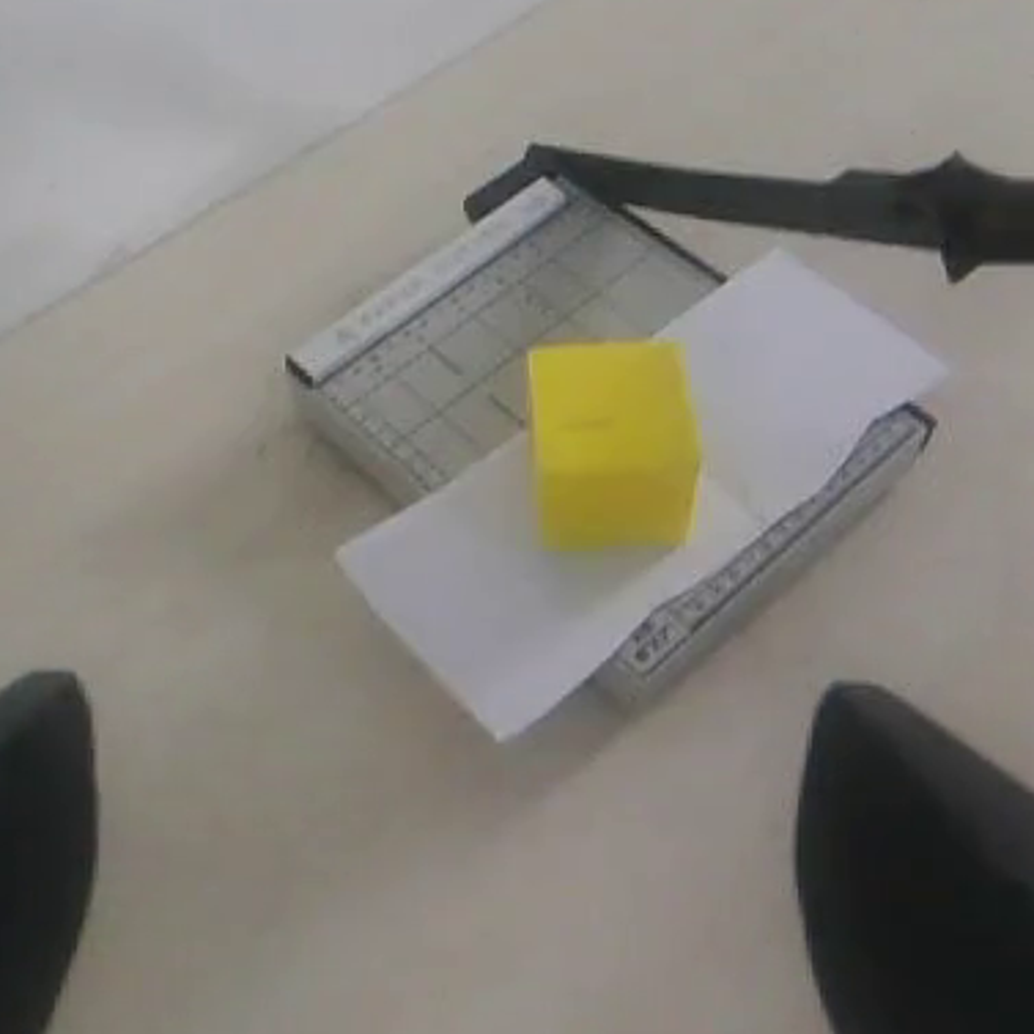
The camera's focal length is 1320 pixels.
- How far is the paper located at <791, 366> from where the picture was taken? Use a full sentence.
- The distance from the camera to the paper located at <791, 366> is 592 mm.
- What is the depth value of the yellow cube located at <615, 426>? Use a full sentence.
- The depth of the yellow cube located at <615, 426> is 507 mm.
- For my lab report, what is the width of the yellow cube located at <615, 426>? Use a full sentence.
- The width of the yellow cube located at <615, 426> is 63 mm.
